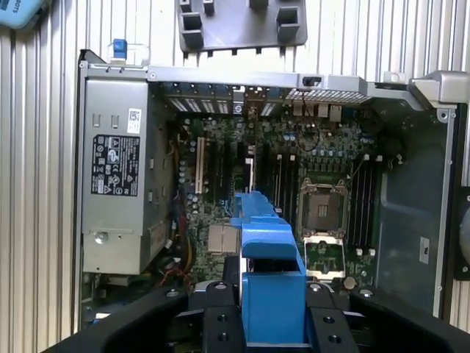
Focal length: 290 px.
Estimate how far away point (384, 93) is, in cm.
32.7
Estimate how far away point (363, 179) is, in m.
0.467
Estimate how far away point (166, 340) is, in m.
0.105
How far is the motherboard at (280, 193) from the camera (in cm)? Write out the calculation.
Real span: about 31.6 cm
Edge pixels: (178, 188), (376, 198)
Span in pixels = sqrt((376 - 178)^2 + (198 - 188)^2) = 198 px
Distance = focal length * real span / span in pixels = 290 * 31.6 / 198 = 46.3 cm
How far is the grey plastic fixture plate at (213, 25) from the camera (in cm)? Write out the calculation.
Real span: about 20.4 cm
Edge pixels: (179, 26), (306, 26)
Span in pixels = 306 - 179 = 127 px
Distance = focal length * real span / span in pixels = 290 * 20.4 / 127 = 46.6 cm
